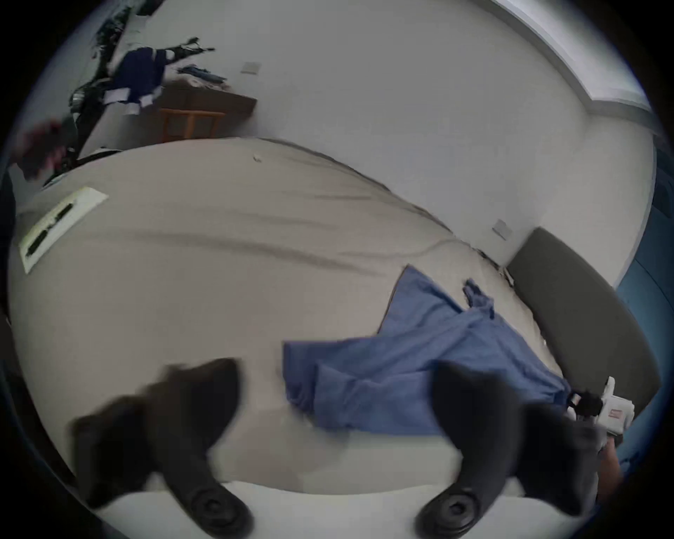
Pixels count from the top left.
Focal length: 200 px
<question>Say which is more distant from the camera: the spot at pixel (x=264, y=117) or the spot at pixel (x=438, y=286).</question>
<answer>spot at pixel (x=264, y=117)</answer>
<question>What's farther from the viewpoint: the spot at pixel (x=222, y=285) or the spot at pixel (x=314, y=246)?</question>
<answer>spot at pixel (x=314, y=246)</answer>
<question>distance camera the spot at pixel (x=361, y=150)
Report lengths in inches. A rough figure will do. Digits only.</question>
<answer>44</answer>
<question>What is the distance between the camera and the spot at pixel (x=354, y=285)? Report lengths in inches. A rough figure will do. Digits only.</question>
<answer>12</answer>
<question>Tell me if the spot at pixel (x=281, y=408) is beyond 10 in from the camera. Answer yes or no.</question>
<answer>No</answer>
